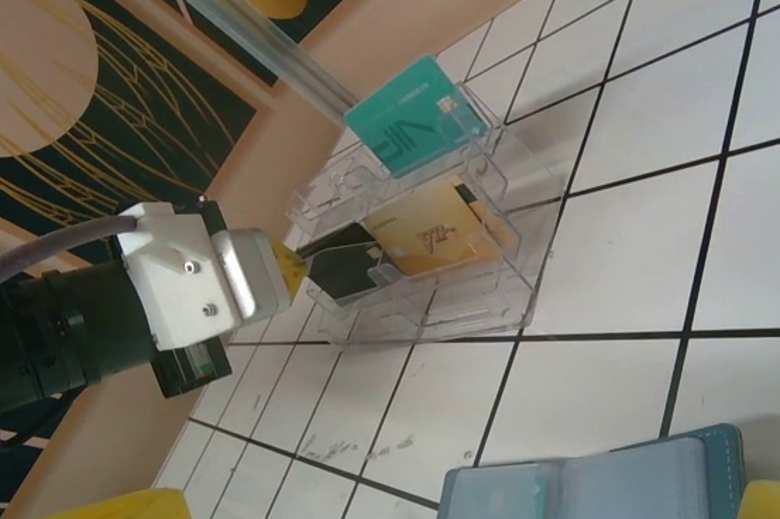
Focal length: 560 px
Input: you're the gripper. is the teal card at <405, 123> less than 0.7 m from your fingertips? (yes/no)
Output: Yes
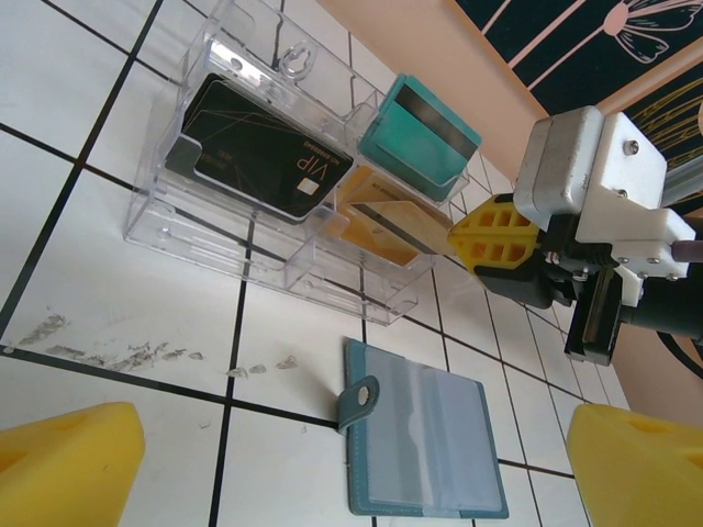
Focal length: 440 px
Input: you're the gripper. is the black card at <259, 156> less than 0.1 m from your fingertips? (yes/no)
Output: No
